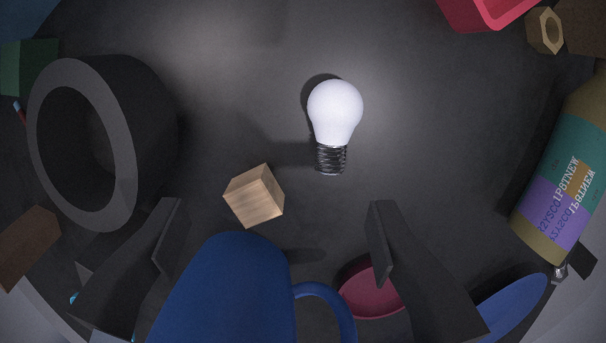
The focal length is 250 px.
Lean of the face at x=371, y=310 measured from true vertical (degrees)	17
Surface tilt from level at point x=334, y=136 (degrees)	18
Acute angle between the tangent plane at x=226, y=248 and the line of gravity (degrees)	7
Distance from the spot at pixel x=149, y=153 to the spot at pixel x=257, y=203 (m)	0.06
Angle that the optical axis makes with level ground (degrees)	66
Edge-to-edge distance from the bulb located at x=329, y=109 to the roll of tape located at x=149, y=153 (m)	0.08
